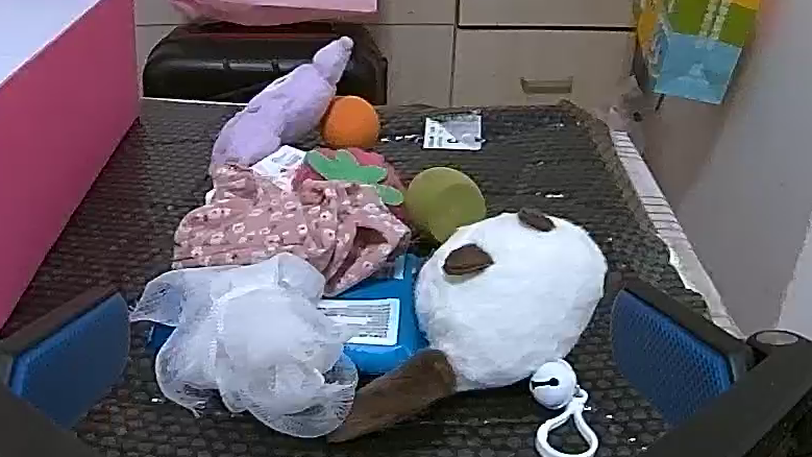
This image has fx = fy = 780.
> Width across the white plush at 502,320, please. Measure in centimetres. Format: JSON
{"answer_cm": 8.1}
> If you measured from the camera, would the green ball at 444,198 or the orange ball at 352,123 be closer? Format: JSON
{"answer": "green ball"}
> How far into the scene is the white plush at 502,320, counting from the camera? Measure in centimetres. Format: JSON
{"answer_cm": 30.2}
